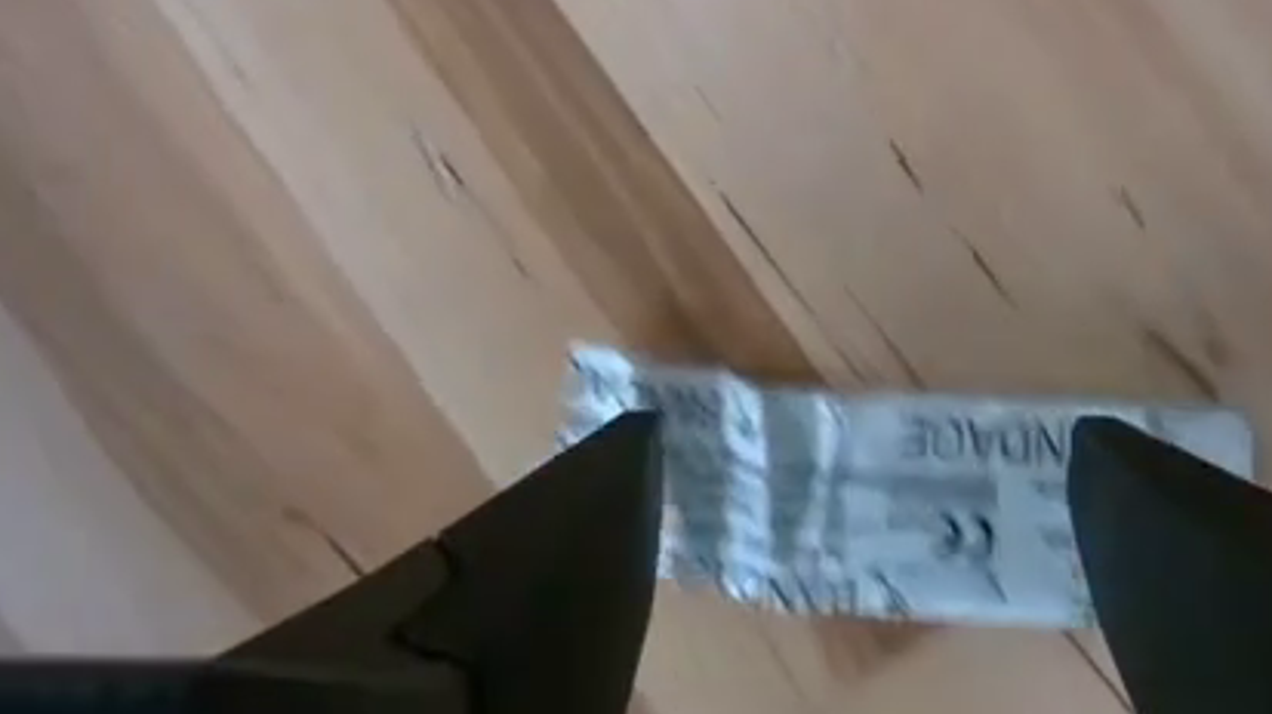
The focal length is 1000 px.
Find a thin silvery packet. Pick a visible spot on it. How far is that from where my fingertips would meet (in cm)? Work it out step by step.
Where the fingertips would meet: pixel (875, 479), depth ~ 11.0 cm
Thin silvery packet: pixel (870, 506), depth ~ 12.5 cm
Forward = object depth - fingertip depth = 12.5 - 11.0 = 1.5 cm
Right of the fingertips ~ 0.1 cm
Down from the fingertips ~ 0.6 cm
Distance = sqrt(forward**2 + right**2 + down**2) = sqrt(1.5**2 + 0.1**2 + 0.6**2) = 1.6 cm
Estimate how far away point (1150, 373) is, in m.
0.121
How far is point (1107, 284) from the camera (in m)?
0.121
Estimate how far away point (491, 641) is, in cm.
6.1
